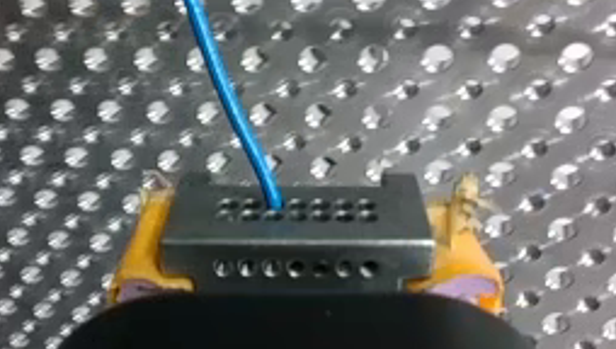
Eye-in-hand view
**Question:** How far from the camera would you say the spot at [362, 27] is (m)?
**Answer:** 0.230 m

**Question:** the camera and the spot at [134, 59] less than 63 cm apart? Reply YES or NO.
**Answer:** YES

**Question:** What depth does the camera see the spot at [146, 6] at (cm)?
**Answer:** 24.5 cm

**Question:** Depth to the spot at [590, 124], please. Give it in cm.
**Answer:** 22.7 cm

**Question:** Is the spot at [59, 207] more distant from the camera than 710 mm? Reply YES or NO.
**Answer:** NO

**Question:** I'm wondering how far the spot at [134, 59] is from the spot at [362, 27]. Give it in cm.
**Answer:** 8.3 cm

